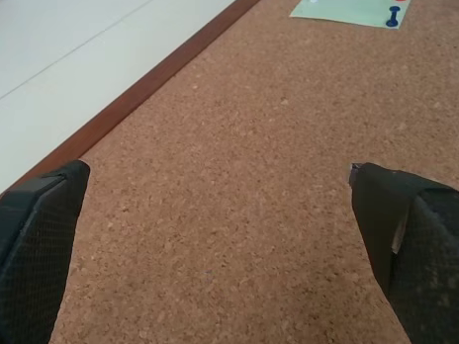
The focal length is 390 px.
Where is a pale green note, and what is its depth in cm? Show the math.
Pixel: (345, 5)
Edge pixels: (301, 0), (406, 12)
Apparent size = sqrt((406 - 301)**2 + (12 - 0)**2) = 106 px
Actual size ~ 7.4 cm
Distance = focal length * actual size / apparent size = 390 * 7.4 / 106 = 27.2 cm
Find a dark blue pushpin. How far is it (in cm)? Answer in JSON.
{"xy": [392, 23], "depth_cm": 25.3}
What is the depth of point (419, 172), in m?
0.169
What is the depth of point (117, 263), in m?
0.165
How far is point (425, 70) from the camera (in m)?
0.216
